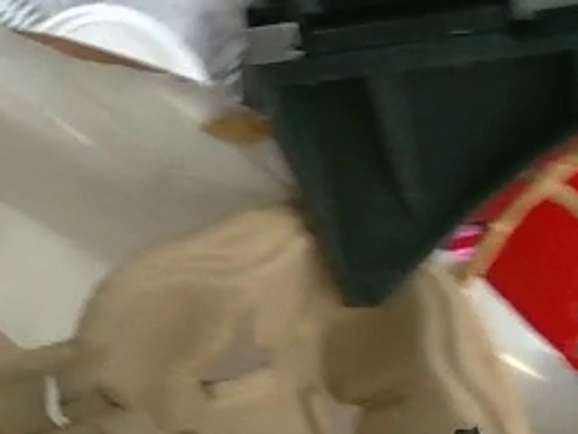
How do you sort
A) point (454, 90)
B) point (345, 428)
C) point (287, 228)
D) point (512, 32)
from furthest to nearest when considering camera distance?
1. point (345, 428)
2. point (287, 228)
3. point (454, 90)
4. point (512, 32)

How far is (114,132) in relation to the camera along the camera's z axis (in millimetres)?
209

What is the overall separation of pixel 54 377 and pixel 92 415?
0.036ft

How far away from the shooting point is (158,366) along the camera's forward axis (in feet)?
0.668

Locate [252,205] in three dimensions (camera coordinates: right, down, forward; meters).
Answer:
(-0.009, -0.002, 0.220)

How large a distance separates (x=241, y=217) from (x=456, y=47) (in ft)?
0.233

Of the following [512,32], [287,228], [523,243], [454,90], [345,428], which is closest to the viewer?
[512,32]

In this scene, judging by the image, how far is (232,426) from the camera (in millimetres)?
230

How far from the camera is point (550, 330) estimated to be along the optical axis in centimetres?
39.2

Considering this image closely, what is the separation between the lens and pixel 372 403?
23.3cm

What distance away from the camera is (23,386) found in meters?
0.172

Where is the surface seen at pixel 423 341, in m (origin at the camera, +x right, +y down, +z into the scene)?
(0.033, 0.031, 0.220)

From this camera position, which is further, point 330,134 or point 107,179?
point 107,179

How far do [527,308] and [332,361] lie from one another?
20.1 centimetres

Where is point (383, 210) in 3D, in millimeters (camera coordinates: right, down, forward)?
(21, -1, 204)

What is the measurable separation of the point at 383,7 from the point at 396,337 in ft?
0.304

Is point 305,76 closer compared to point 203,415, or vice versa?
point 305,76

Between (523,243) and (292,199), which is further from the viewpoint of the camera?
(523,243)

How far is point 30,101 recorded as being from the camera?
20.5 cm

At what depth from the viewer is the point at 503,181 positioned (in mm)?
189

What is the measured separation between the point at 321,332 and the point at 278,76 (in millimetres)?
86

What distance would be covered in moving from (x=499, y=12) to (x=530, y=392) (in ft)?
0.375

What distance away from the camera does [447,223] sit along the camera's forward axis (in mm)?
201
